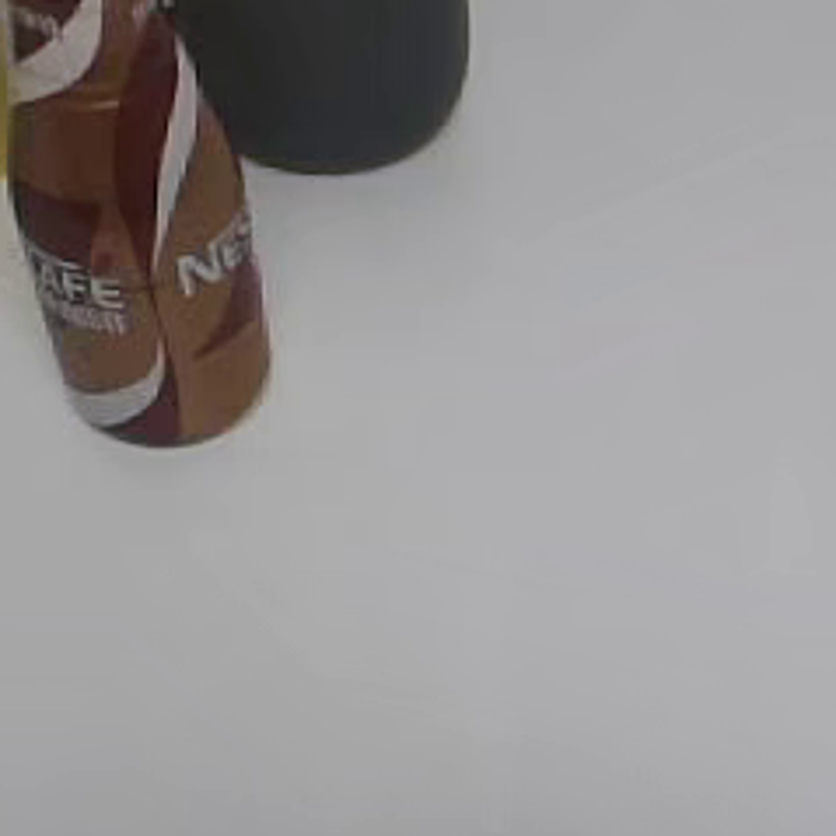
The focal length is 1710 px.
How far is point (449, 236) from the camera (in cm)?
51.3
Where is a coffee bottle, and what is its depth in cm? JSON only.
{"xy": [134, 194], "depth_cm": 39.8}
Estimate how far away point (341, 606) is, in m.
0.429
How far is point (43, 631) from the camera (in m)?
0.423
